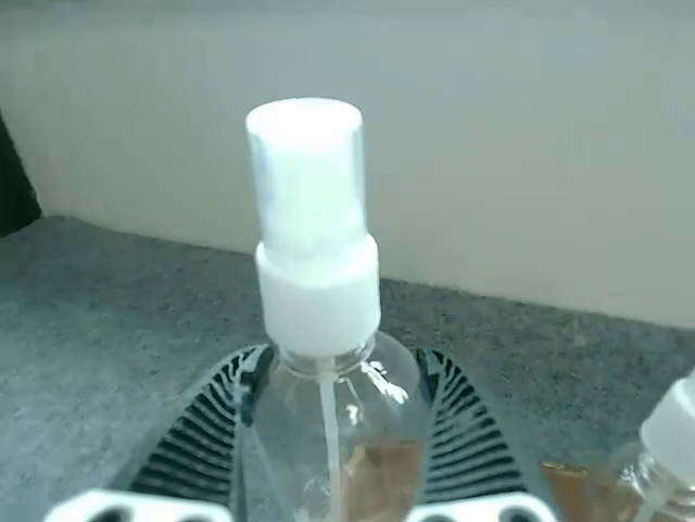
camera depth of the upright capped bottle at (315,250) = 8.8 centimeters
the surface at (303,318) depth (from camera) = 9.4 centimeters
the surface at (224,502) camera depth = 8.1 centimeters
